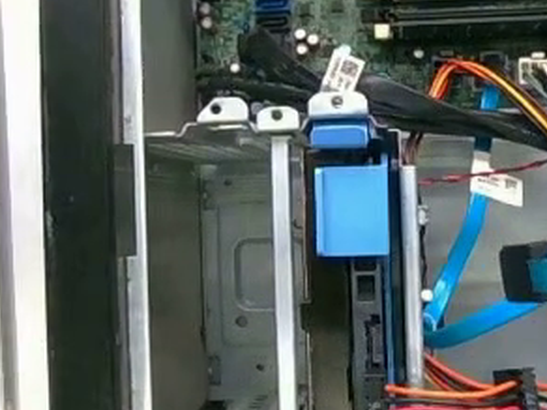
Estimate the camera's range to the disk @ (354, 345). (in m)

0.221 meters

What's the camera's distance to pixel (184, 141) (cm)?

24.7 centimeters

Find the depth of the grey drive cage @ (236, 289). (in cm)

37.9 centimeters

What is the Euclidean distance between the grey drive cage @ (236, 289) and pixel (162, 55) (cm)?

12.8 centimeters

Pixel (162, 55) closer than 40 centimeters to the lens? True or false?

true

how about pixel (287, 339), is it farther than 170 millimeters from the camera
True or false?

true

